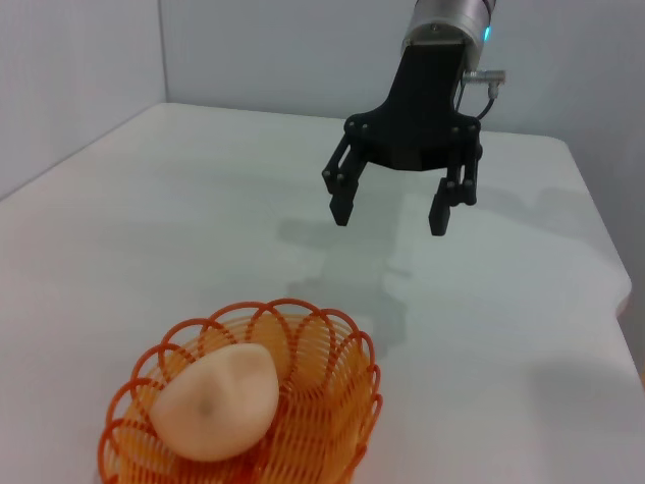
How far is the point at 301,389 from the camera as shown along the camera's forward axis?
0.379m

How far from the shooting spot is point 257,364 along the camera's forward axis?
1.129 ft

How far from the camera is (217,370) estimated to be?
1.077 ft

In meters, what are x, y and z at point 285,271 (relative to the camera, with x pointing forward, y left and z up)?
(0.519, 0.031, -0.025)

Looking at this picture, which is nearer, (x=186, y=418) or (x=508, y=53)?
(x=186, y=418)

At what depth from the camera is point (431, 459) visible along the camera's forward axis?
0.349 m

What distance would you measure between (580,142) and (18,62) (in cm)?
69.2

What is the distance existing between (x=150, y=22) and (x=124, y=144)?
0.191 metres

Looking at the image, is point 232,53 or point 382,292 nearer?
point 382,292

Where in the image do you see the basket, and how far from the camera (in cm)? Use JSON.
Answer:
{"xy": [335, 407], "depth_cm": 36.5}

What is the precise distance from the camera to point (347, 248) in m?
0.560

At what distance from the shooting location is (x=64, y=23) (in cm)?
66.3

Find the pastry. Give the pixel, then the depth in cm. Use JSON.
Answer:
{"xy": [216, 401], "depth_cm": 31.7}

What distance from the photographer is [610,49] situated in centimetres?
79.2

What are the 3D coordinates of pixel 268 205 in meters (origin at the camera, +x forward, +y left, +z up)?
(0.633, 0.055, 0.038)

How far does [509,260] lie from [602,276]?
76 mm

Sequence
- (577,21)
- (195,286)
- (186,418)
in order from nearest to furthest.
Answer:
(186,418) → (195,286) → (577,21)

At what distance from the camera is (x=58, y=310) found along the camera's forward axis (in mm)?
457

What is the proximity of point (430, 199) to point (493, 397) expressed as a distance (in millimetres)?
304
